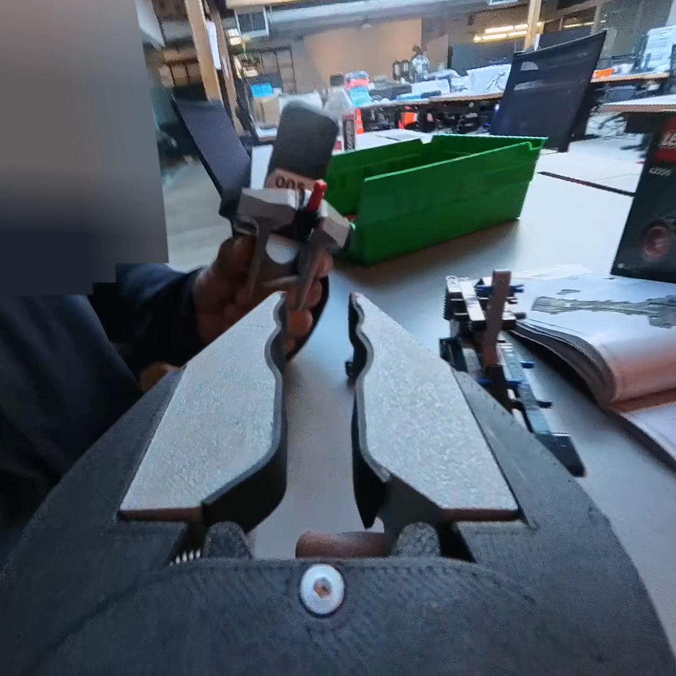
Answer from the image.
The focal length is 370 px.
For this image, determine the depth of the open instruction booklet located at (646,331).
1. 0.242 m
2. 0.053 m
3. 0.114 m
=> 1
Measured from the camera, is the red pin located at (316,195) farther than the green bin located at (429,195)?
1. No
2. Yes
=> 1
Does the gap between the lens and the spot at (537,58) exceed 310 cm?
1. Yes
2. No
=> 2
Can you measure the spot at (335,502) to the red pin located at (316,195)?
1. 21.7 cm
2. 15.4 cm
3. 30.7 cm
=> 2
